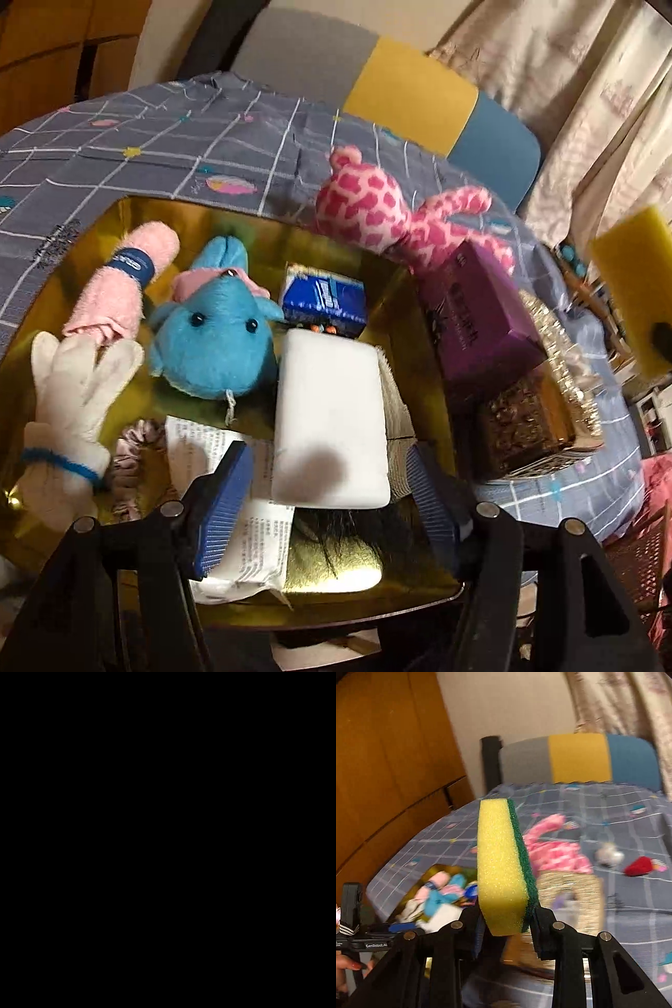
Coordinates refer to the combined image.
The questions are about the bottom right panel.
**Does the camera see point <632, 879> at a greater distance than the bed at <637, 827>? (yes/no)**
No

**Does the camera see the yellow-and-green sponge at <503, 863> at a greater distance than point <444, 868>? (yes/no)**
No

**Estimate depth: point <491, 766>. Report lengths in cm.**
I'd say 118.7 cm.

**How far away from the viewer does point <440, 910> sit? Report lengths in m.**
Roughly 0.287 m from the viewpoint.

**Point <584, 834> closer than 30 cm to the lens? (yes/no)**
No

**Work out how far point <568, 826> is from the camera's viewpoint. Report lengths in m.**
About 0.580 m from the camera.

